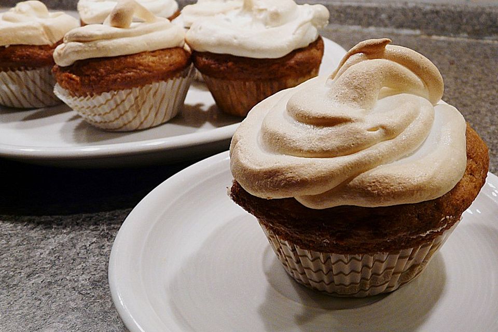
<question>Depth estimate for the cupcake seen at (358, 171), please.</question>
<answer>8.7in</answer>
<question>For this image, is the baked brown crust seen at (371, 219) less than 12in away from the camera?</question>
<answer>yes</answer>
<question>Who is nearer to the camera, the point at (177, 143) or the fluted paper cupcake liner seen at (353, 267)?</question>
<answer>the fluted paper cupcake liner seen at (353, 267)</answer>
